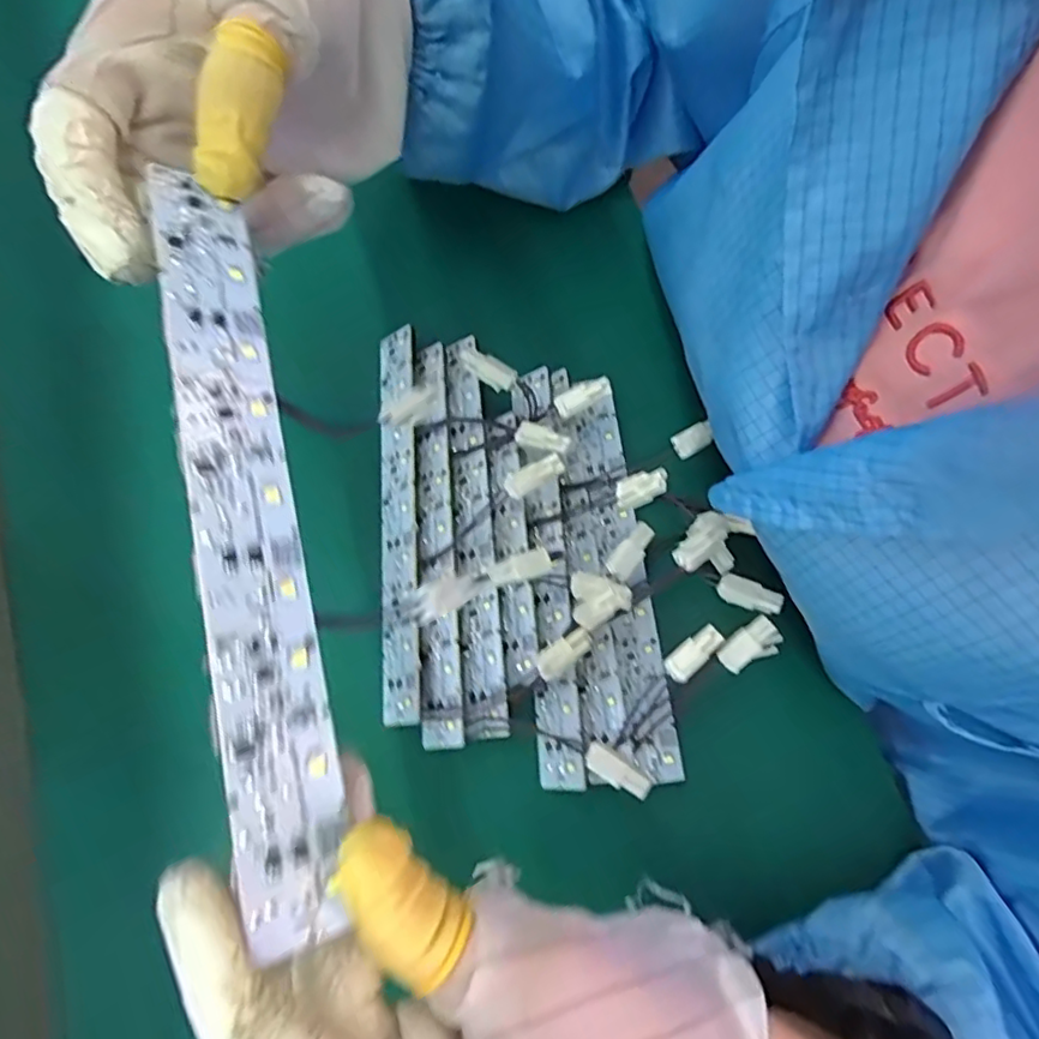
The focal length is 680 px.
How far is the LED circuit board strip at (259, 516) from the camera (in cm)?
16.1
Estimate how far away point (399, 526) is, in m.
0.319
